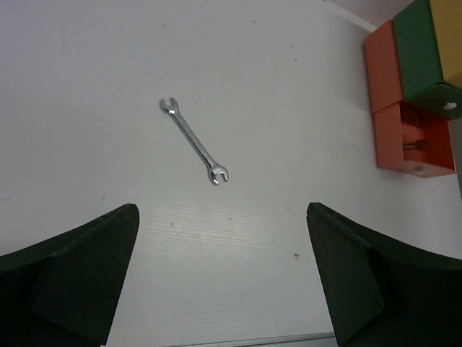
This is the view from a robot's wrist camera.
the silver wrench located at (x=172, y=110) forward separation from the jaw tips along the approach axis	223 millimeters
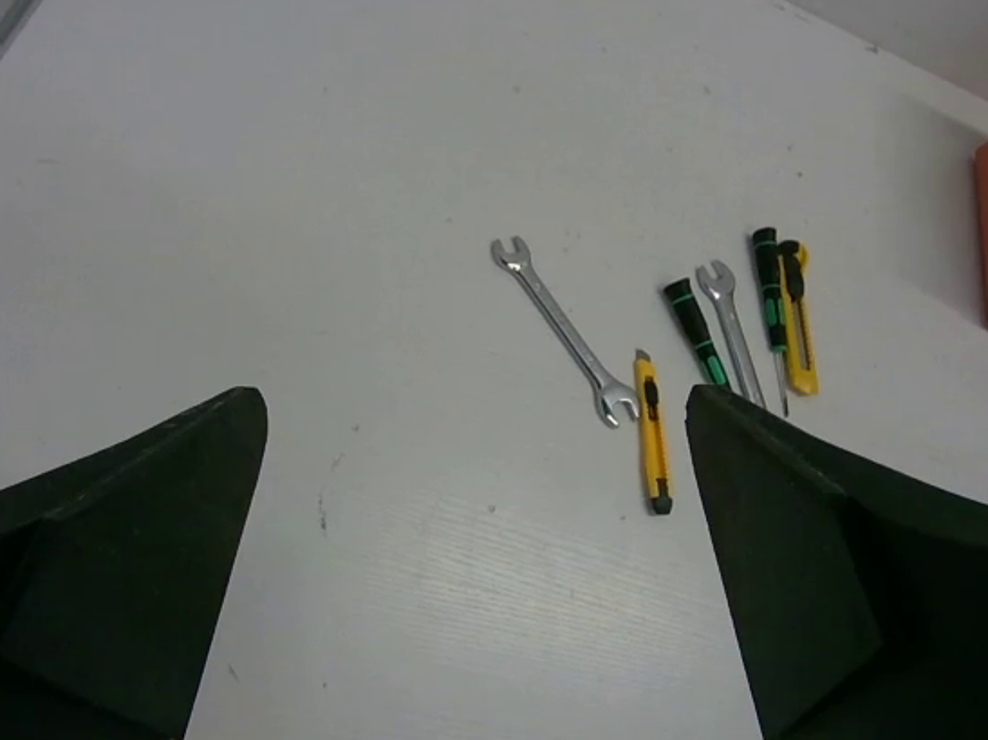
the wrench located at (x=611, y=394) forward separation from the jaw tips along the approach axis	167 millimeters
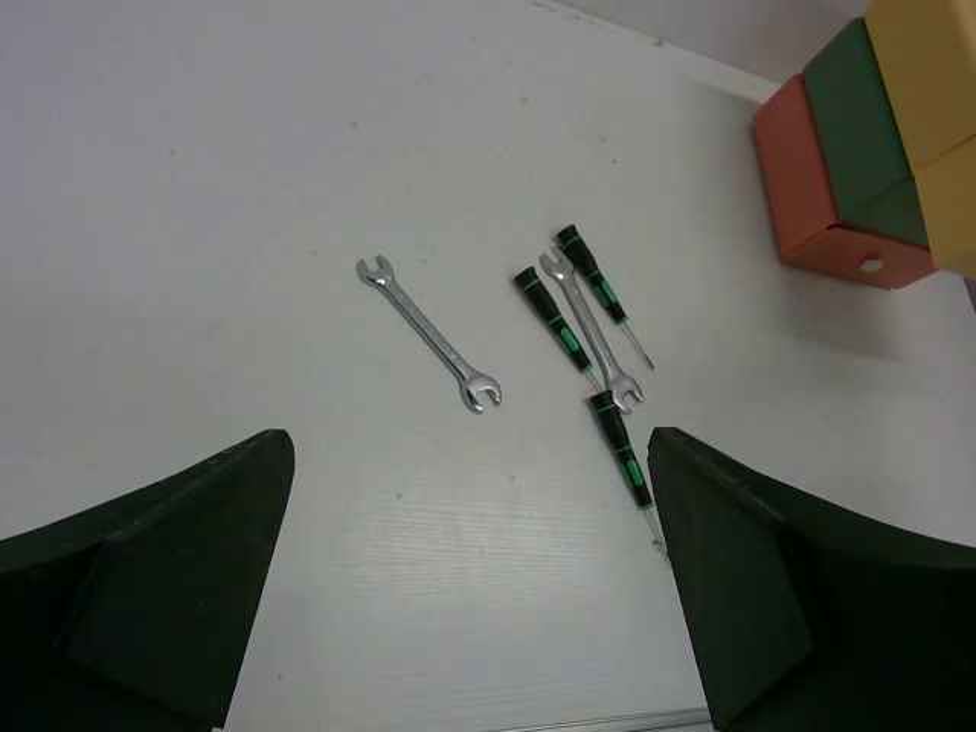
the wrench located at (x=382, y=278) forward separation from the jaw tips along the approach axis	248 millimeters
